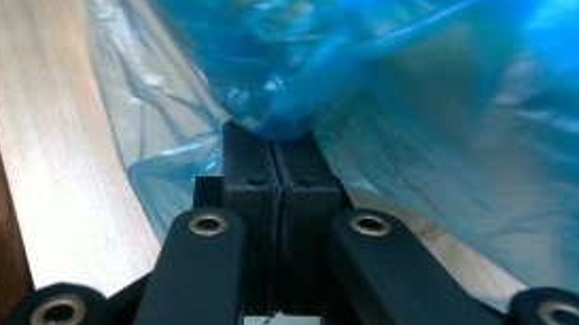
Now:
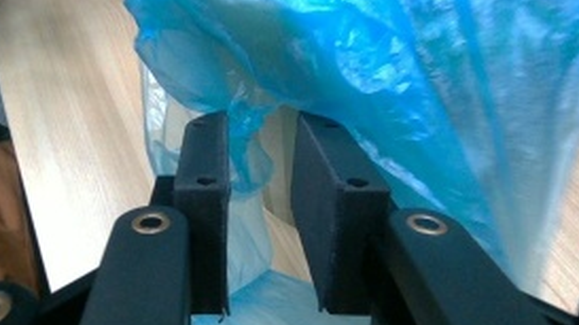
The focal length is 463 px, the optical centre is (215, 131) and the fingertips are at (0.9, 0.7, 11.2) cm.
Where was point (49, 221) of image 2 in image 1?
[35, 217]
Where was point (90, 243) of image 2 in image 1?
[79, 242]
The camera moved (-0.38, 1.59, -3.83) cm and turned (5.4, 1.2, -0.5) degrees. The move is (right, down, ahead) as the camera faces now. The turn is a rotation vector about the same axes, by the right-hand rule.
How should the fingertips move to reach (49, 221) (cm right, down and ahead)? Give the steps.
In image 1: (35, 217)
Lens distortion: small
With the camera's turn undone = (35, 217) rotated by (-5.4, -1.2, 0.5) degrees = (19, 262)
Parallax in y = 262 - 221 = 41 px
Pixels from centre = 262 - 131 = 131 px
Depth = (focal length * move down - pixels from centre * move ahead) / parallax = (463 * 1.59 - 131 * (-3.83)) / 41 = (736.17 - (-501.73)) / 41 = 1237.9 / 41 = 30.2 cm
Right of the camera = (x - centre x) * depth / focal length = (49 - 215) * 30.2 / 463 = -10.8 cm
Down from the camera = (y - centre y) * depth / focal length = (221 - 131) * 30.2 / 463 = 5.9 cm
Offset = (right, down, depth) - fingertips = (-10.8, 5.9, 30.2) - (0.9, 0.7, 11.2) = (-11.7, 5.2, 19.0) cm
Between the fingers? no
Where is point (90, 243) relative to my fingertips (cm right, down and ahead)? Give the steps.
In image 1: (79, 242)
Lens distortion: small
With the camera's turn undone = (79, 242) rotated by (-5.4, -1.2, 0.5) degrees = (63, 289)
Parallax in y = 289 - 243 = 46 px
Pixels from centre = 289 - 131 = 158 px
Depth = (focal length * move down - pixels from centre * move ahead) / parallax = (463 * 1.59 - 158 * (-3.83)) / 46 = (736.17 - (-605.14)) / 46 = 1341.31 / 46 = 29.2 cm
Right of the camera = (x - centre x) * depth / focal length = (90 - 215) * 29.2 / 463 = -7.9 cm
Down from the camera = (y - centre y) * depth / focal length = (243 - 131) * 29.2 / 463 = 7.1 cm
Offset = (right, down, depth) - fingertips = (-7.9, 7.1, 29.2) - (0.9, 0.7, 11.2) = (-8.8, 6.4, 18.0) cm
Between the fingers? no
